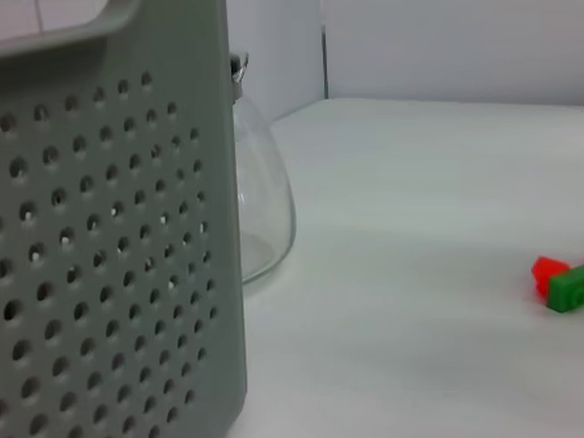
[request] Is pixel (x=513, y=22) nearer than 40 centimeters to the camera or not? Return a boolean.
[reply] False
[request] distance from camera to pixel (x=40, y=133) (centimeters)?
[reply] Looks like 18.1 centimeters.
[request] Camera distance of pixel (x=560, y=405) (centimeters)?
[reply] Looks like 30.5 centimeters.
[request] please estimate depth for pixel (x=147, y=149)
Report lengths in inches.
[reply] Roughly 8.6 inches.
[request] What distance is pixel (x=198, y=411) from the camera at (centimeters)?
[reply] About 26.0 centimeters.
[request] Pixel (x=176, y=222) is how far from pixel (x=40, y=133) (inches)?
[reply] About 2.5 inches apart.
